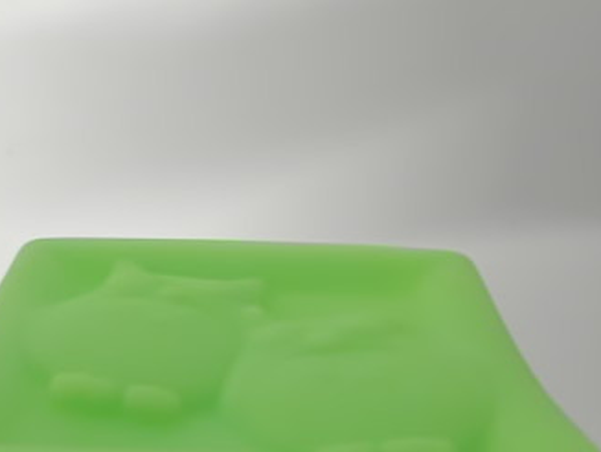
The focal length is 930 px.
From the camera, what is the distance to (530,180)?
23.0cm

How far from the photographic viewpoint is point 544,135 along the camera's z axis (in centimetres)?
22.7

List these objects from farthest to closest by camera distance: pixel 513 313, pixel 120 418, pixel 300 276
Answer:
pixel 513 313 > pixel 300 276 > pixel 120 418

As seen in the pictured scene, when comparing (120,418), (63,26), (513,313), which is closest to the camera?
(120,418)

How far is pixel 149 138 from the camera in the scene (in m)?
0.223

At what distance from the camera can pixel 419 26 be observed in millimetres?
219

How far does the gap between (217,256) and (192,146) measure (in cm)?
12.5

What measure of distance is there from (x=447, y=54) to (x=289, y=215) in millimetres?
53

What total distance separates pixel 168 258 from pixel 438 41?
0.135 m

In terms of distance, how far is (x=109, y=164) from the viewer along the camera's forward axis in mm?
224

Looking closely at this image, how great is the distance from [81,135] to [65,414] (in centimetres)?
15.2

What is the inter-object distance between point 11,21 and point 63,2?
13 mm

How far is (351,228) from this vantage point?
0.758 ft

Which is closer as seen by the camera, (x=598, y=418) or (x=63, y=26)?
(x=63, y=26)

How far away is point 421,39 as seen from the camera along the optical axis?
0.219m

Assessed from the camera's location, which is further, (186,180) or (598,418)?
(598,418)

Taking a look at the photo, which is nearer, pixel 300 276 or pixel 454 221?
pixel 300 276

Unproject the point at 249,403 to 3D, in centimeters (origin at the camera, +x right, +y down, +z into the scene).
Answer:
(-0.4, 1.5, 8.0)

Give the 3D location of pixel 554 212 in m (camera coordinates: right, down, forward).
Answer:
(0.062, -0.003, 0.232)

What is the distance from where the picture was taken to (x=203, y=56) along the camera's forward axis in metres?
0.218

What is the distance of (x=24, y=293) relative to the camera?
0.308 feet

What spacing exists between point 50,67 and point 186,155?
0.038 meters

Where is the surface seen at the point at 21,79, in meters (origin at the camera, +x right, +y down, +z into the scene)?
(-0.066, -0.034, 0.218)
